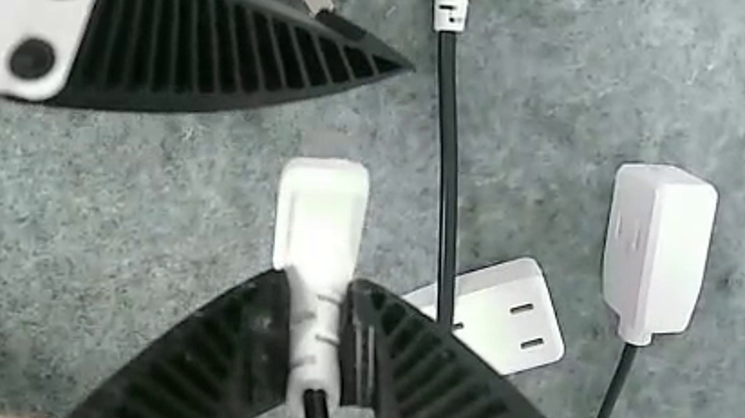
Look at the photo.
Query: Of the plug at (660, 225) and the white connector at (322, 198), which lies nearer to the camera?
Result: The white connector.
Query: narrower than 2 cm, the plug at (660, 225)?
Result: Nope.
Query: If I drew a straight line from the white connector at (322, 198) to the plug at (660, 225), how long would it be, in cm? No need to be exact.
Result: 15 cm.
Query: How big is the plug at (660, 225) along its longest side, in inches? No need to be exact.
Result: 2 in.
